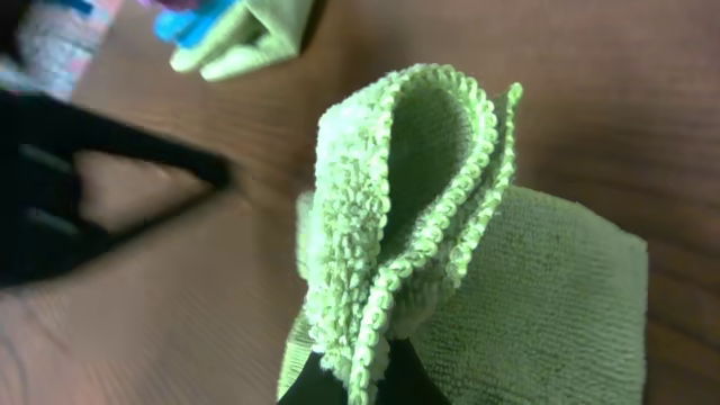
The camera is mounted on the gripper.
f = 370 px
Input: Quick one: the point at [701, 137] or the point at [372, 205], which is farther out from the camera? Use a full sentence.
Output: Checking the point at [372, 205] against the point at [701, 137], the farther from the camera turns out to be the point at [701, 137].
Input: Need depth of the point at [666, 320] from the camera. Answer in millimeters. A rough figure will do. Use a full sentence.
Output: The point at [666, 320] is at a depth of 129 millimeters.
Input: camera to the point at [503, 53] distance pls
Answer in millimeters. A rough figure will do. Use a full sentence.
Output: The camera sees the point at [503, 53] at a depth of 201 millimeters.
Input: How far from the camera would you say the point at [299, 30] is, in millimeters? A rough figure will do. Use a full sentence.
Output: The point at [299, 30] has a depth from the camera of 298 millimeters.
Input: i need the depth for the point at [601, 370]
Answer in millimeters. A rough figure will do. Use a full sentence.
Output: The point at [601, 370] appears at a camera distance of 127 millimeters.
